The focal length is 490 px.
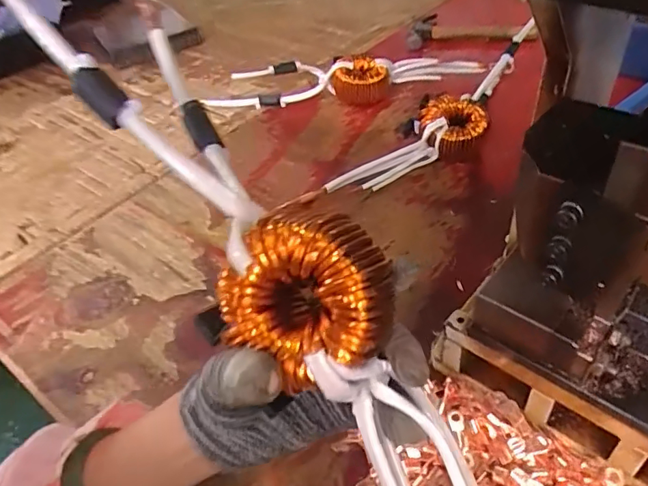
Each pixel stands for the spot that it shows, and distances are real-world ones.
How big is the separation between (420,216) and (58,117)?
0.592m

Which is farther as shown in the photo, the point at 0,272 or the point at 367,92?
the point at 367,92

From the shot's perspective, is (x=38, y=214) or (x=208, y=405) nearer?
(x=208, y=405)

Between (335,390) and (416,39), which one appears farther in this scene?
(416,39)

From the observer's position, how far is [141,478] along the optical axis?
0.942 feet

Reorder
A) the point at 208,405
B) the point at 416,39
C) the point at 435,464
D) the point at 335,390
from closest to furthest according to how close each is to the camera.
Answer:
the point at 335,390, the point at 208,405, the point at 435,464, the point at 416,39

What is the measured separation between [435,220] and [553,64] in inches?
9.53

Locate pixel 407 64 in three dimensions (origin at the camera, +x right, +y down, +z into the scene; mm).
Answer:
(117, -247, 666)

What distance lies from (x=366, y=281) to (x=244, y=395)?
7.0cm

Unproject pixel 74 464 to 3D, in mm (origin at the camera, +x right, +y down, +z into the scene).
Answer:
(-148, 132, 300)

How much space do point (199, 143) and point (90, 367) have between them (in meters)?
0.256

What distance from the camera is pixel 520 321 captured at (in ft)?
0.951

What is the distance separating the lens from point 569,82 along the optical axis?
0.277 m

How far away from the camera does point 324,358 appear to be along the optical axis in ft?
0.671

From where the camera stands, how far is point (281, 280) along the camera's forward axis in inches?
8.61

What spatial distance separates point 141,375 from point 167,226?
0.617 ft

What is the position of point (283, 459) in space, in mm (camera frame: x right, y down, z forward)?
(-28, 152, 345)

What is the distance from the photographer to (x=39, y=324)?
46.6 cm

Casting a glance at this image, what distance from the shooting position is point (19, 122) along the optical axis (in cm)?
77.9

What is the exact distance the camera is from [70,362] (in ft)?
1.411

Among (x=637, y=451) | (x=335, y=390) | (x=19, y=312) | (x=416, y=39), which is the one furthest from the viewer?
(x=416, y=39)

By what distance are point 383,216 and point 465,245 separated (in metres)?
0.092

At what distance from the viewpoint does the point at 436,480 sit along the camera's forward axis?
31.3cm
